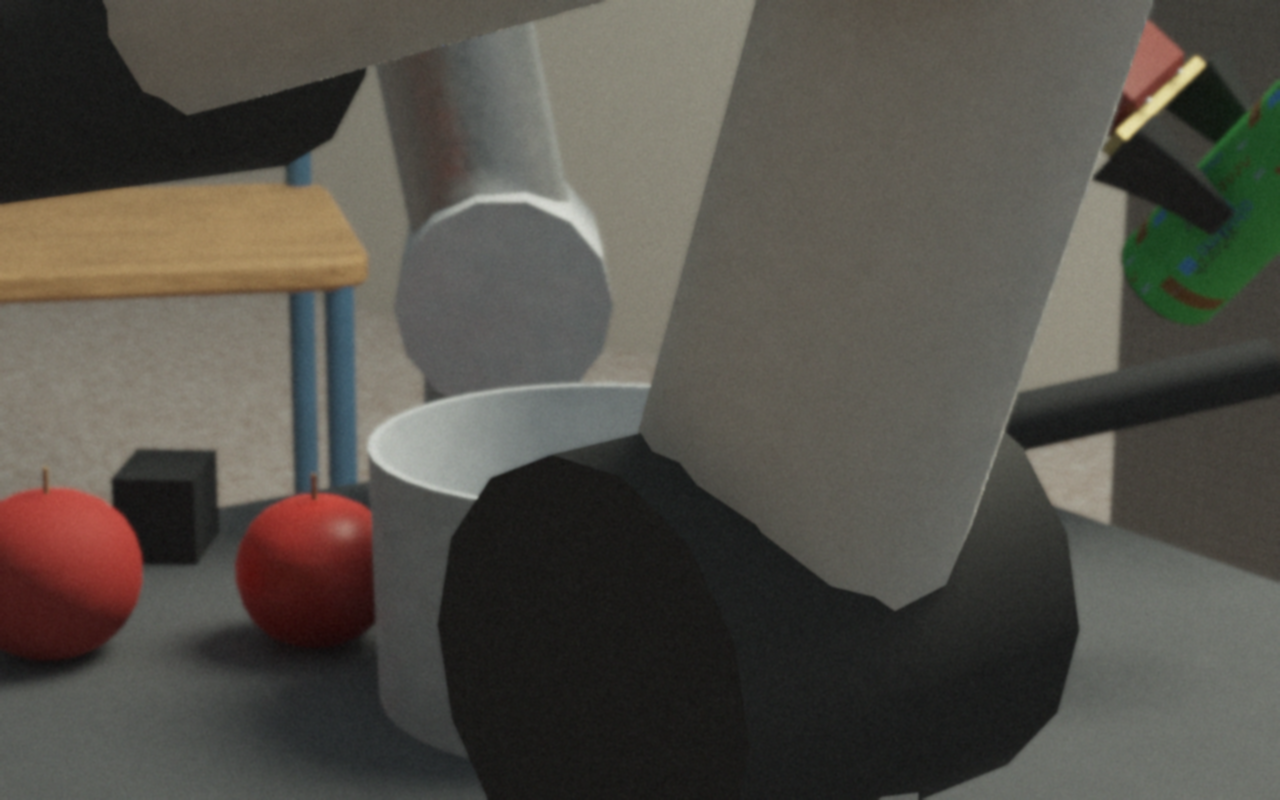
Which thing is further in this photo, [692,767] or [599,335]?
[599,335]

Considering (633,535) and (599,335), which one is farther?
(599,335)

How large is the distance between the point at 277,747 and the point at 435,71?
32.7 centimetres

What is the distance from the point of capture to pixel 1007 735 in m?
0.617

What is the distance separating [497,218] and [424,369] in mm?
72

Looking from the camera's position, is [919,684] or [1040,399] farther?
[1040,399]

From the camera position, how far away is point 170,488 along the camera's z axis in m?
1.130

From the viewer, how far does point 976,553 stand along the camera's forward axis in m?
0.596

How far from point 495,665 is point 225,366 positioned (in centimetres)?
343.9

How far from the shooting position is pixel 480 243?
3.738 ft

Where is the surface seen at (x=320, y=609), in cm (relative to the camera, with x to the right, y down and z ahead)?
(-12.0, 7.9, 101.4)

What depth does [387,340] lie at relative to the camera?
415.9 cm

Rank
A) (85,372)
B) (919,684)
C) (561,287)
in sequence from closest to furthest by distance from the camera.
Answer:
(919,684) < (561,287) < (85,372)

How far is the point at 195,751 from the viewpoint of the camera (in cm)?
93.8

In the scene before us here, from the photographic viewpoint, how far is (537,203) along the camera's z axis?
1.143 m

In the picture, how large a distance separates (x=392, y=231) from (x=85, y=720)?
335.9cm

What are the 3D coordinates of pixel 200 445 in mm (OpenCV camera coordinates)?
(-580, 60, 3569)

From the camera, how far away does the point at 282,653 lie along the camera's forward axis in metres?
1.034

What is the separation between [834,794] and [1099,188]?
3126 millimetres

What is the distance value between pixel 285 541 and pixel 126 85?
0.424m

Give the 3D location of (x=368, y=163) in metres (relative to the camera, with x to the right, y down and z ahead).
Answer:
(-0.431, -0.376, 4.294)

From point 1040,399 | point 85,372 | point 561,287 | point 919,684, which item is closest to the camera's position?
point 919,684

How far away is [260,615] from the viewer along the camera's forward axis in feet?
3.354
